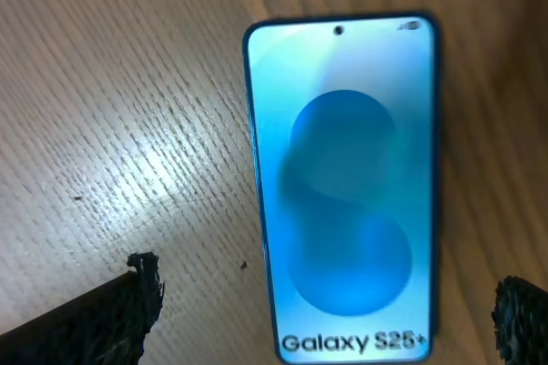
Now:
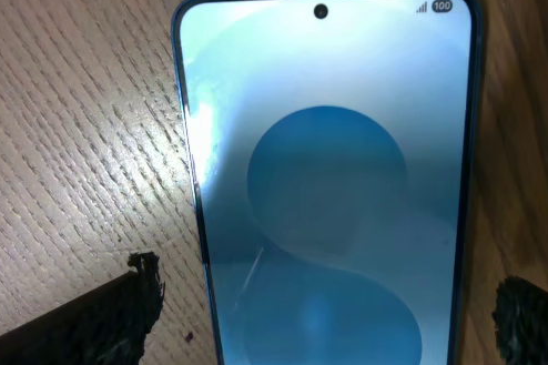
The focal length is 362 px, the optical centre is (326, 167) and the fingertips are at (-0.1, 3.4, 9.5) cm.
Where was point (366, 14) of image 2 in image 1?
[366, 32]
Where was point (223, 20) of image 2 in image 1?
[276, 37]
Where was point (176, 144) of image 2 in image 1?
[239, 121]
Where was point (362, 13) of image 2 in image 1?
[364, 31]
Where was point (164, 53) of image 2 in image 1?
[232, 60]
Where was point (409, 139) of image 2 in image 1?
[396, 109]
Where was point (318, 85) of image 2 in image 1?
[338, 76]
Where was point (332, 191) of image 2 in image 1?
[348, 148]
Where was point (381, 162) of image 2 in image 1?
[379, 127]
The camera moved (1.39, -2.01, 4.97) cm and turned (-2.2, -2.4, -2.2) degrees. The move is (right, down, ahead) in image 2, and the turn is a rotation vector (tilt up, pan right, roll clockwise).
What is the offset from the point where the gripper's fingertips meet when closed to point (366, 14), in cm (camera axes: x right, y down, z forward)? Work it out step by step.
Same point in image 1: (366, 32)
Lens distortion: small
Without the rotation = (366, 32) rotated by (2.2, 2.4, 2.2) degrees = (388, 17)
Parallax in x = 388 - 366 = 22 px
Pixels from centre = 388 - 326 = 62 px
Depth = (focal length · move right - pixels from centre · move ahead) / parallax = (362 · 1.39 - 62 · 4.97) / 22 = (503.18 - 308.14) / 22 = 195.04 / 22 = 8.9 cm
Right of the camera = (x - centre x) · depth / focal length = (366 - 326) · 8.9 / 362 = 1.0 cm
Down from the camera = (y - centre y) · depth / focal length = (14 - 167) · 8.9 / 362 = -3.8 cm
Offset = (right, down, depth) - fingertips = (1.0, -3.8, 8.9) - (-0.1, 3.4, 9.5) = (1.1, -7.2, -0.6) cm
Between the fingers? no
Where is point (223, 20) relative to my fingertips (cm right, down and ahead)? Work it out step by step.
Same point in image 1: (276, 37)
Lens distortion: small
Without the rotation = (276, 37) rotated by (2.2, 2.4, 2.2) degrees = (296, 20)
Parallax in x = 296 - 223 = 73 px
Pixels from centre = 296 - 326 = -30 px
Depth = (focal length · move right - pixels from centre · move ahead) / parallax = (362 · 1.39 - (-30) · 4.97) / 73 = (503.18 - (-149.1)) / 73 = 652.28 / 73 = 8.9 cm
Right of the camera = (x - centre x) · depth / focal length = (223 - 326) · 8.9 / 362 = -2.5 cm
Down from the camera = (y - centre y) · depth / focal length = (20 - 167) · 8.9 / 362 = -3.6 cm
Offset = (right, down, depth) - fingertips = (-2.5, -3.6, 8.9) - (-0.1, 3.4, 9.5) = (-2.4, -7.0, -0.6) cm
Between the fingers? no
